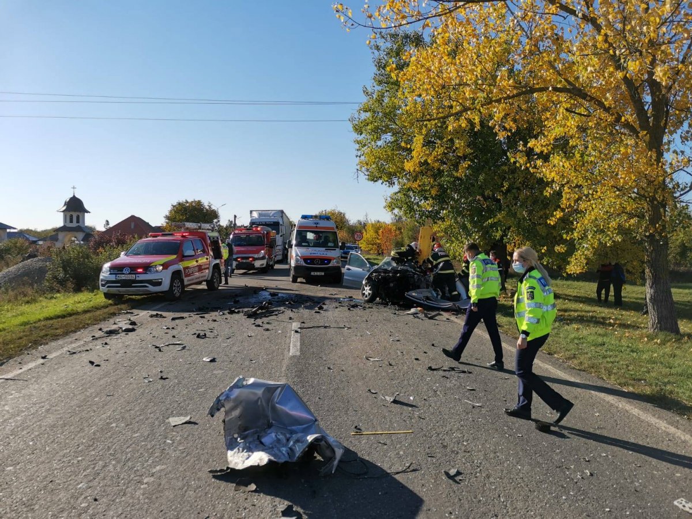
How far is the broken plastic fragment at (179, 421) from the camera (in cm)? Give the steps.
Opposite edges: (167, 420), (191, 418)
Real size ≈ 23.2 cm
Size in the image = √((191 − 167)² + (420 − 418)²) = 24 px
Focal length ≈ 500 px
Distance = focal length × real size ÷ size in the image = 500 × 23.2 ÷ 24 = 483.3 cm
